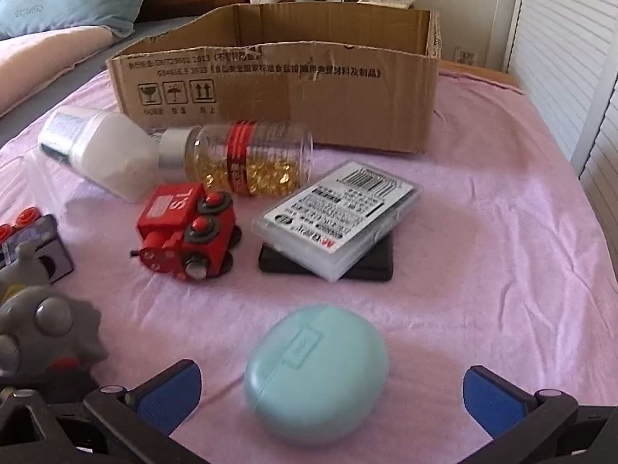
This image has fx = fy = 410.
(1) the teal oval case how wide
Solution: For the teal oval case, the width is 5.0 cm.
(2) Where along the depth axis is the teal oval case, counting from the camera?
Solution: The camera's distance to the teal oval case comes out to 14.3 cm.
